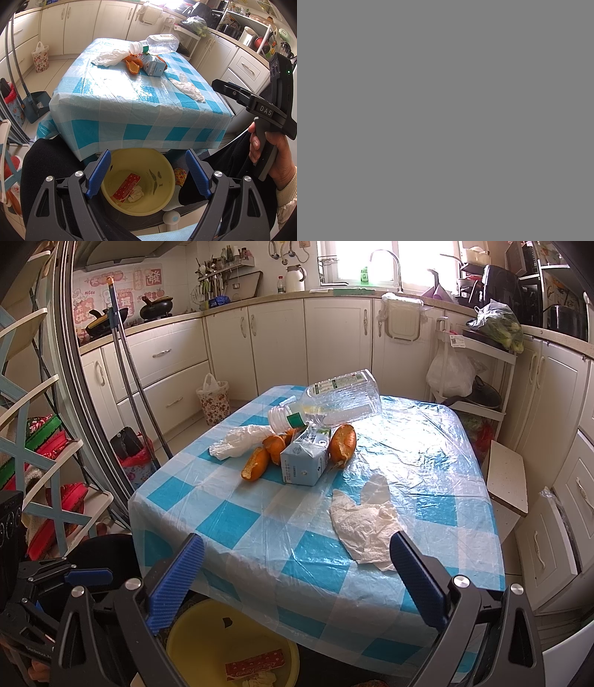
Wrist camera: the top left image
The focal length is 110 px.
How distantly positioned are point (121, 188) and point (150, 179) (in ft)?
0.464

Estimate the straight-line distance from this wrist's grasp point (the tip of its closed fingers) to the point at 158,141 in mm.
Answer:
165

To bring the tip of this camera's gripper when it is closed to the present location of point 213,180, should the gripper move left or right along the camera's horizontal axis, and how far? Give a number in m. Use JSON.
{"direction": "right", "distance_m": 0.048}

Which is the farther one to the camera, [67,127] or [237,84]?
[237,84]

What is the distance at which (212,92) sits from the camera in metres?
0.367

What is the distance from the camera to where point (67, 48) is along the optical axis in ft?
2.817

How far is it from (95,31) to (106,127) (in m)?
1.198

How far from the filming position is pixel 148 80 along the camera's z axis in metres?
0.271

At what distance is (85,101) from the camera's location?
0.168 metres

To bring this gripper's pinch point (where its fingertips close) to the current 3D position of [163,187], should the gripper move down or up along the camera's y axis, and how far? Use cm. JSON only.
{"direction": "down", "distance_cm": 19.0}

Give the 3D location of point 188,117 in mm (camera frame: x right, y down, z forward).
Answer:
(92, -6, 247)

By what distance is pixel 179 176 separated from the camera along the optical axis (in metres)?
0.502

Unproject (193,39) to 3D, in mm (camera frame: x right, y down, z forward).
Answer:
(511, -906, 970)

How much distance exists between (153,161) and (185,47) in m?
1.267

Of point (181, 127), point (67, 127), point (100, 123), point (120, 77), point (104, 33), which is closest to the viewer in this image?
point (67, 127)

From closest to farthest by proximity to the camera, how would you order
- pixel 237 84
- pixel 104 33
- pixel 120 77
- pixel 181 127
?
pixel 120 77 → pixel 181 127 → pixel 237 84 → pixel 104 33

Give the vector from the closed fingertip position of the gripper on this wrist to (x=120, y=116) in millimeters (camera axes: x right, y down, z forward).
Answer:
(-49, -42, 71)

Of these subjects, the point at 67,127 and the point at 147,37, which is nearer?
the point at 67,127

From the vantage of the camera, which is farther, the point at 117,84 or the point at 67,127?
the point at 117,84

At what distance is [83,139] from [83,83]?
107 mm

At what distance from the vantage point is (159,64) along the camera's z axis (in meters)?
0.271

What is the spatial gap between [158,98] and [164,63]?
0.115m

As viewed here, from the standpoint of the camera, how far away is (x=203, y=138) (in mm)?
339

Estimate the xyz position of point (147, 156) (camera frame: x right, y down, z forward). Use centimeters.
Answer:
(0.0, 12.6, 38.6)

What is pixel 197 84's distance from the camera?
0.364 metres

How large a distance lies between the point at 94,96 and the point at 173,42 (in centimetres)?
29.4

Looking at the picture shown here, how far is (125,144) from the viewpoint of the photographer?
0.265m
